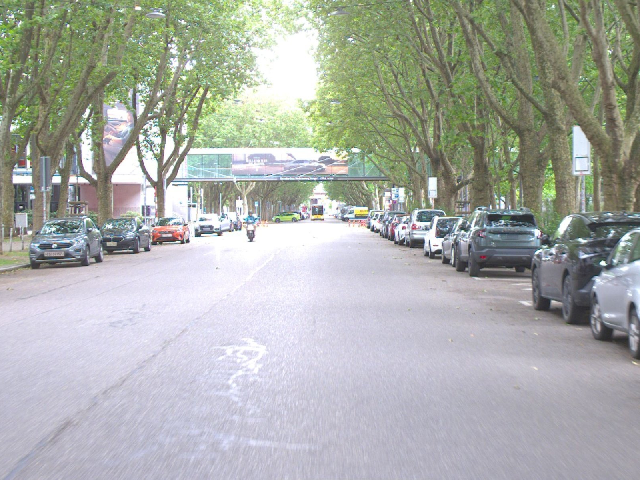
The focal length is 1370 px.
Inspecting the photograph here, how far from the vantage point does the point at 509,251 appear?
3254 centimetres

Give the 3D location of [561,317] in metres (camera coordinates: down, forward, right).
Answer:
(1.20, 21.18, 3.74)

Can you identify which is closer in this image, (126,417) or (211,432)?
(211,432)

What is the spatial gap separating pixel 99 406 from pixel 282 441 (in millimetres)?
2156

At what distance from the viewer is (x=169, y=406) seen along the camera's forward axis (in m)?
11.2

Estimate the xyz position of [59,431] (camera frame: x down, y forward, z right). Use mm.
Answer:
(1355, 9829, -1859)

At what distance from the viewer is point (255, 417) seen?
1056cm

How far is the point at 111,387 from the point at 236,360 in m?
2.59

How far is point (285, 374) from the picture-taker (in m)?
13.4

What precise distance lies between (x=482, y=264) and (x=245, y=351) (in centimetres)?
1819

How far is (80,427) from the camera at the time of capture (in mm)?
9973

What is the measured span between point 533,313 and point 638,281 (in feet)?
20.8

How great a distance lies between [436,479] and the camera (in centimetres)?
816

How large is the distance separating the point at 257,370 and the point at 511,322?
7.63m

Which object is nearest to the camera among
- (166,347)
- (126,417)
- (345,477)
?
(345,477)

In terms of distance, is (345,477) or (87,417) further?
(87,417)

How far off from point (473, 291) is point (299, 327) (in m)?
9.48

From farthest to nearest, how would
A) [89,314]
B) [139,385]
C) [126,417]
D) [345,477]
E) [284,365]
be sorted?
[89,314] → [284,365] → [139,385] → [126,417] → [345,477]

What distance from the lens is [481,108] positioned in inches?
2214

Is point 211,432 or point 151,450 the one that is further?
point 211,432

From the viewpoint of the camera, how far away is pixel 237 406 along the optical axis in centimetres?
1113

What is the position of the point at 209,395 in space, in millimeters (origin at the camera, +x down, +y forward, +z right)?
(1319, 11718, -945)

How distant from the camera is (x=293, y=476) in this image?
26.8ft
